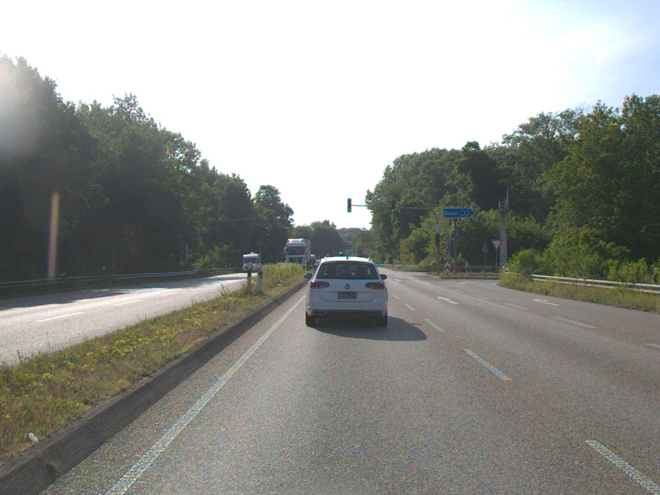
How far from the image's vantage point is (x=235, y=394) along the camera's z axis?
8.04 m

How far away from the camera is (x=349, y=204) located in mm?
64138

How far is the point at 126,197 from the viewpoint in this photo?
55676mm

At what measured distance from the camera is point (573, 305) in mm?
24783

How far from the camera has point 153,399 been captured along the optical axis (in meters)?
7.49

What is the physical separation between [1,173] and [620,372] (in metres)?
36.0

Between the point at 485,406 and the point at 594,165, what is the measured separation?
40325mm

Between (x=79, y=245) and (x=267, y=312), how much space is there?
5031 cm

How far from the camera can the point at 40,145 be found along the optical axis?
4152cm

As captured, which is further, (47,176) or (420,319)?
(47,176)

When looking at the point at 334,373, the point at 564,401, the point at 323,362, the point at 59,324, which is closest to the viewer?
the point at 564,401

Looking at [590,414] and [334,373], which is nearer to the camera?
[590,414]

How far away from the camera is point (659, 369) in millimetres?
10121

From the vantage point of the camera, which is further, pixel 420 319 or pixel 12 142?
pixel 12 142

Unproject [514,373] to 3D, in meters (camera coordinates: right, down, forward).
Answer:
(2.47, 1.60, 9.61)

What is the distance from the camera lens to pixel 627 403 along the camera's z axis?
769cm

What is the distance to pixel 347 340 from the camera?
1321cm

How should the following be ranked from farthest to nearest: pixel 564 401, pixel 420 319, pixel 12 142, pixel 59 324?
pixel 12 142
pixel 420 319
pixel 59 324
pixel 564 401

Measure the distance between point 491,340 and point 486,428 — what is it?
7227mm

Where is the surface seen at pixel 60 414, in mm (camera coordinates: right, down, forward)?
(-2265, 1336, 6175)

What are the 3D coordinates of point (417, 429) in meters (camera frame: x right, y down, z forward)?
(0.78, 1.54, 6.42)

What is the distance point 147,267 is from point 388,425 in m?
65.7

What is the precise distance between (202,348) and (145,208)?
49.6 meters
